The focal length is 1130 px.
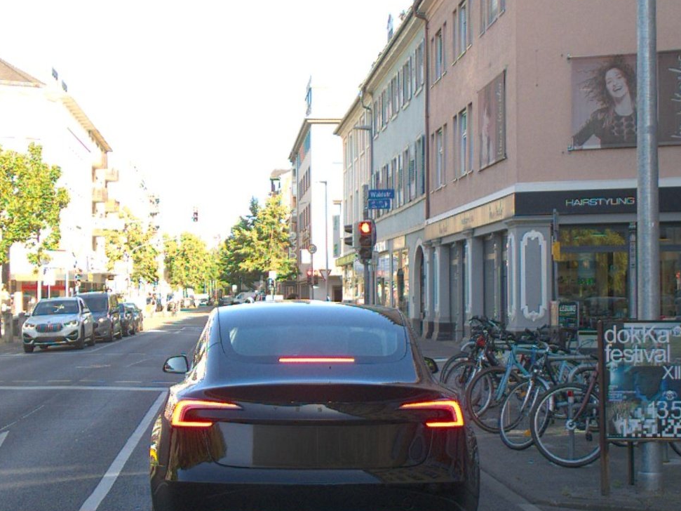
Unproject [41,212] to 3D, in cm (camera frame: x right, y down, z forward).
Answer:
(-1372, -191, 5144)

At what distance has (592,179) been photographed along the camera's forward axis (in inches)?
1077

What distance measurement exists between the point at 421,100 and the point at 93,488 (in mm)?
34060

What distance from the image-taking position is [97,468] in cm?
984

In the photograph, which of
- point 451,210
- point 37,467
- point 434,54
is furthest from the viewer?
point 434,54

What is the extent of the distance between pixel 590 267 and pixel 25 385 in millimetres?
17495

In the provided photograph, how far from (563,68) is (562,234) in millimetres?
3781

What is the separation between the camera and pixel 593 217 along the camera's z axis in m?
27.3

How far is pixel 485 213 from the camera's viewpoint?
3082 centimetres

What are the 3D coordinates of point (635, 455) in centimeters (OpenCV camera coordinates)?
(235, 152, 913)

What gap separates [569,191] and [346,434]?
22393 millimetres

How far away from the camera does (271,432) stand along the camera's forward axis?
566 cm

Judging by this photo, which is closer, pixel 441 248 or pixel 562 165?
pixel 562 165

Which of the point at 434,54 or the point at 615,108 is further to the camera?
the point at 434,54

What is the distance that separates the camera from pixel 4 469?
32.2ft

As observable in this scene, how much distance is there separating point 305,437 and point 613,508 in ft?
11.5

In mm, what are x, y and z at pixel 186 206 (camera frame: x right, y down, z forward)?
(-8750, -2699, 64329)

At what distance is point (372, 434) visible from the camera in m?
5.74

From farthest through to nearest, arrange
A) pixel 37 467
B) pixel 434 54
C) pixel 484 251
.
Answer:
1. pixel 434 54
2. pixel 484 251
3. pixel 37 467

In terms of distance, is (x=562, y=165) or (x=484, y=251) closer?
(x=562, y=165)

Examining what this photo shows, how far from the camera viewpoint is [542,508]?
8.16 m

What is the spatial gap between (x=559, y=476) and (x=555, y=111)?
62.4 feet

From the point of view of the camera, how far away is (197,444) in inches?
224
